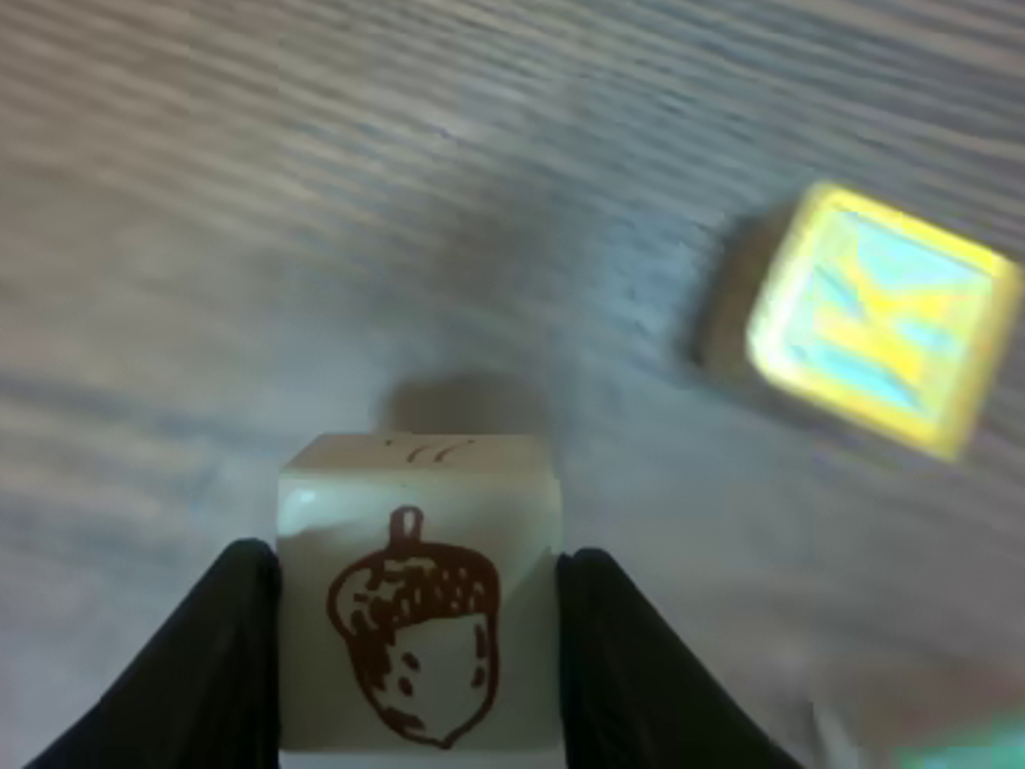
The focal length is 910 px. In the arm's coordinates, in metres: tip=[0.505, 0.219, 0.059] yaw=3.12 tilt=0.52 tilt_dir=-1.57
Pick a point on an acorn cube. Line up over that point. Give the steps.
Acorn cube: at (419, 597)
Going straight down, the gripper lands at: (446, 595)
Offset right in the picture ≈ -0.002 m
Offset up in the picture ≈ 0.000 m
Picture right, in the arm's axes = (cos(yaw), sin(yaw)) = (cos(3.12), sin(3.12)) = (-1.000, 0.022)
Picture up, in the arm's axes = (-sin(yaw), cos(yaw)) = (-0.022, -1.000)
Move = offset right * picture right + offset up * picture up = -0.002 * (-1.000, 0.022) + 0.000 * (-0.022, -1.000) = (0.002, 0.000) m
New position = tip + move = (0.505, 0.219) + (0.002, 0.000) = (0.507, 0.219) m
Distance to move = sqrt(0.002^2 + 0.000^2) = 0.002 m
Lined up before moving (within 0.02 m)? 0.002 < 0.02, so yes
